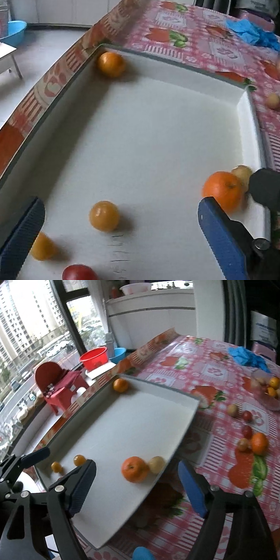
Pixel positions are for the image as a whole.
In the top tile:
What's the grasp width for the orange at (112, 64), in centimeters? About 3.9 centimeters across.
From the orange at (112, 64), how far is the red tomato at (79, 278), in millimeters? roughly 235 millimeters
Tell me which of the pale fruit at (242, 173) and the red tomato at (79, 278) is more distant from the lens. I think the pale fruit.
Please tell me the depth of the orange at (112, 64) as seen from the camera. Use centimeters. Close to 26.6 centimeters.
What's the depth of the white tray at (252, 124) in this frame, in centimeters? About 21.7 centimeters.
